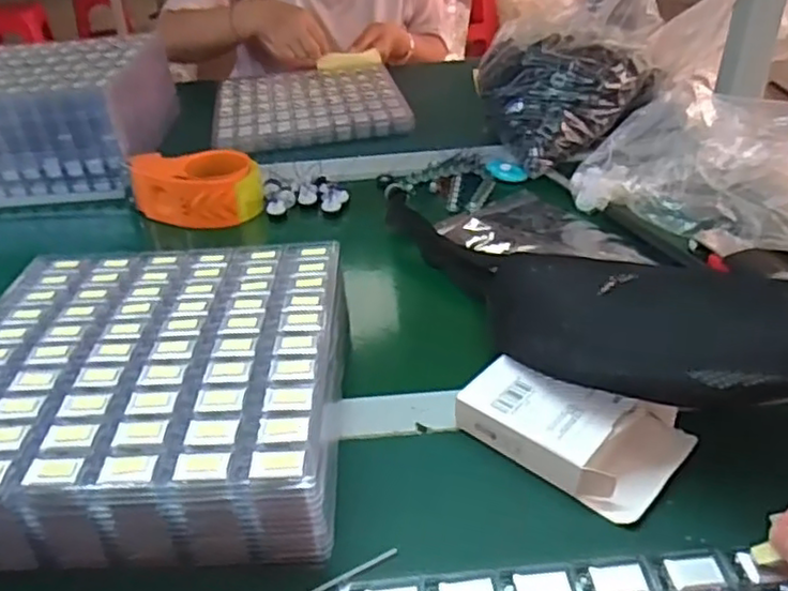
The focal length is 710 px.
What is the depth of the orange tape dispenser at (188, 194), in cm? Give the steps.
Edge pixels: (132, 194), (263, 187)
Physical size ≈ 15.3 cm
Size in pixels = sqrt((263 - 132)^2 + (194 - 187)^2) = 131 px
Distance = focal length * physical size / size in pixels = 710 * 15.3 / 131 = 82.9 cm
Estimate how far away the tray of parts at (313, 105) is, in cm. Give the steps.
Edge pixels: (212, 125), (407, 99)
Physical size ≈ 28.7 cm
Size in pixels = sqrt((407 - 212)^2 + (125 - 99)^2) = 197 px
Distance = focal length * physical size / size in pixels = 710 * 28.7 / 197 = 103.4 cm
